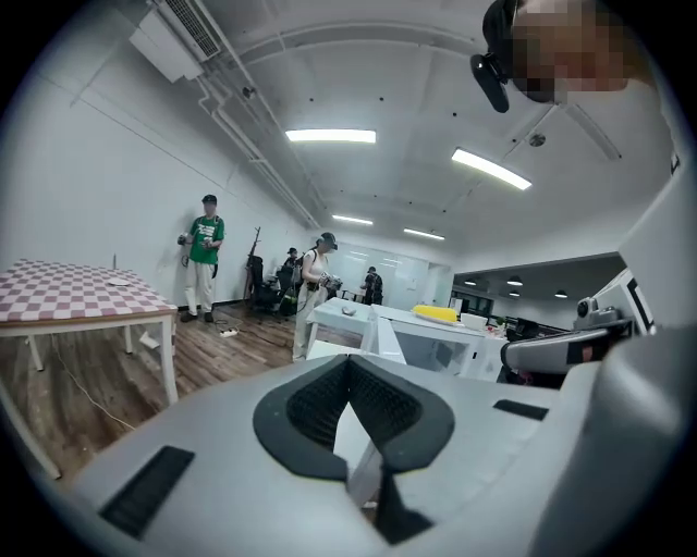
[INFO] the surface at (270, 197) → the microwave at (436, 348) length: 438 cm
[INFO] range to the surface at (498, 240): 320 cm
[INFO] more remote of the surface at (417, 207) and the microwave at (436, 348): The surface at (417, 207)
